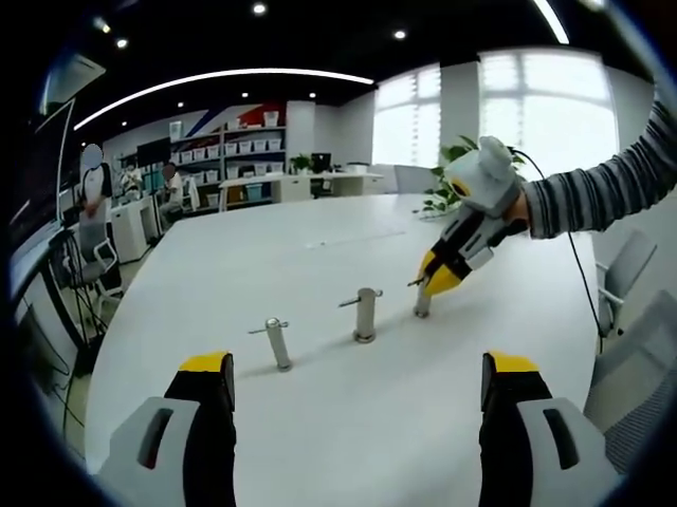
The depth at the point at x=315, y=268 is 41.9 cm.
The depth at the point at x=190, y=125 is 361.3 cm.
The depth at the point at x=180, y=144 is 350.5 cm.
The depth at the point at x=204, y=199 is 409.8 cm.
The depth at the point at x=440, y=404 is 16.9 cm.
